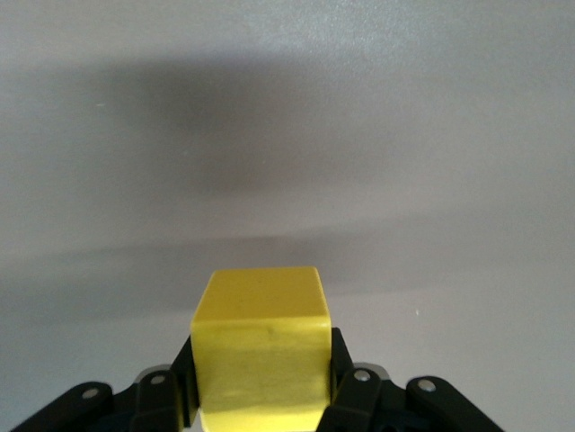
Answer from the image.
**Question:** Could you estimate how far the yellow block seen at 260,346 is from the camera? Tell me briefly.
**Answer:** Close to 121 millimetres.

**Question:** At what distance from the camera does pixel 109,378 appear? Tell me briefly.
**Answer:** Roughly 251 millimetres from the viewpoint.

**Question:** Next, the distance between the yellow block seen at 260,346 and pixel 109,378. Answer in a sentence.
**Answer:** My estimate is 191 millimetres.

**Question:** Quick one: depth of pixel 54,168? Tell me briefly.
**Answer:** Close to 186 millimetres.

